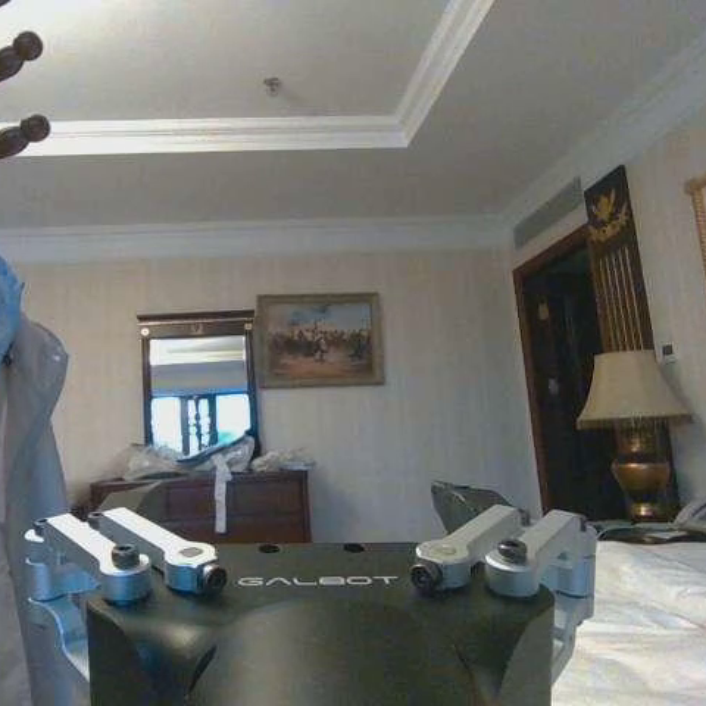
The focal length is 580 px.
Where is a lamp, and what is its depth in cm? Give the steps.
Position in the image: (630, 397)
Edges: (596, 357), (668, 479)
Apparent size = √((668 - 596)² + (479 - 357)²) = 142 px
True size ≈ 57.9 cm
Depth = focal length × true size / apparent size = 580 × 57.9 / 142 = 236.5 cm
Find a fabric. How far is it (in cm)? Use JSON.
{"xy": [656, 646], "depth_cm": 101.1}
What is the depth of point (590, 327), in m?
3.572
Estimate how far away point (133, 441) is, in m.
3.635
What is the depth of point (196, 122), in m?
2.893
